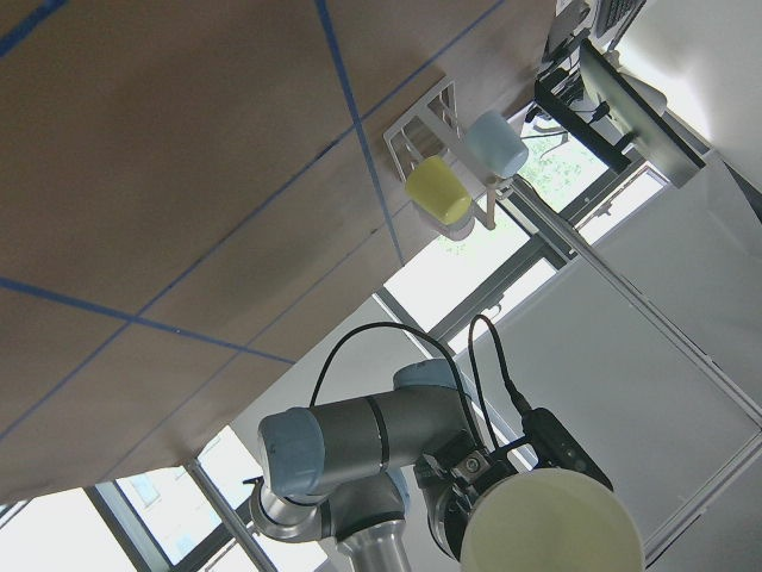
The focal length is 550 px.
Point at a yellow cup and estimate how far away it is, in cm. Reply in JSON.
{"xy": [437, 191], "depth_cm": 81.1}
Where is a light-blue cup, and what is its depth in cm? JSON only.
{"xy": [493, 142], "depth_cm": 81.3}
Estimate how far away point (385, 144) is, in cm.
86.1
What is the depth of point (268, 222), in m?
0.789
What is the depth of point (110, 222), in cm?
55.7
